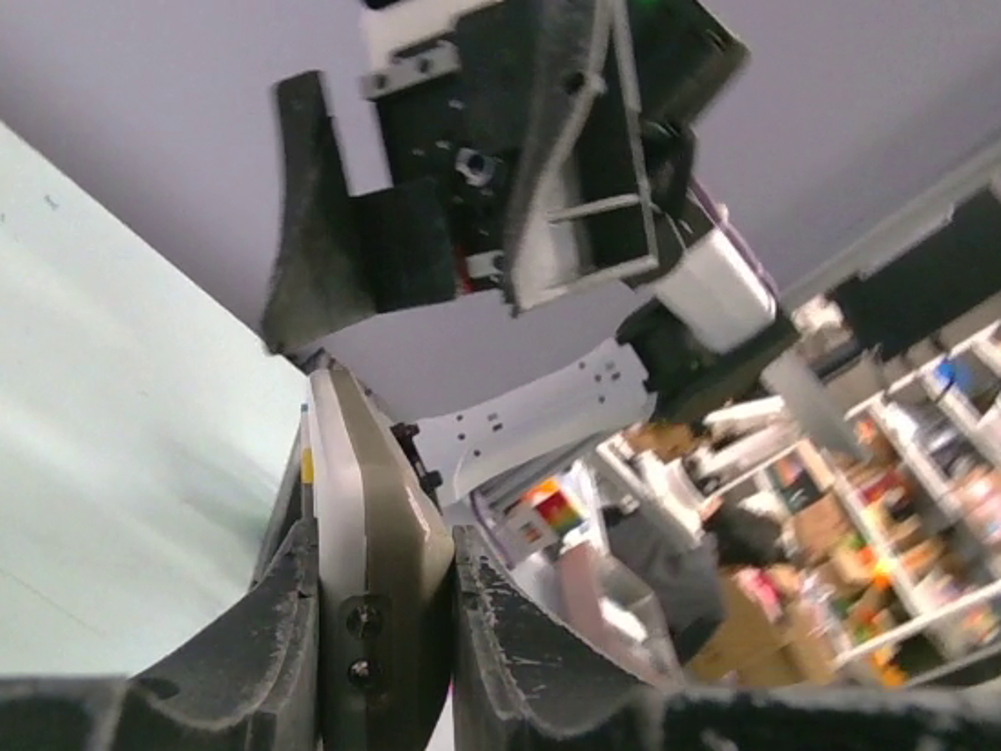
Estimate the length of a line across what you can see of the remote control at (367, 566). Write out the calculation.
Actual size ≈ 1.9 cm
Endpoints: (319, 568), (449, 565)
Size in the image = √((449 - 319)² + (568 - 565)²) = 130 px
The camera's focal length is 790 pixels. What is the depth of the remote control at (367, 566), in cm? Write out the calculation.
Depth = focal length × actual size / size in the image = 790 × 1.9 / 130 = 11.5 cm
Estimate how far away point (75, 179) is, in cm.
83.2
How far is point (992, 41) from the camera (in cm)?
72.3
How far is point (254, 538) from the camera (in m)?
0.67
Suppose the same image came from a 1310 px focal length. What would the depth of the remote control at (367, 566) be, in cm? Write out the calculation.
Depth = focal length × actual size / size in the image = 1310 × 1.9 / 130 = 19.1 cm
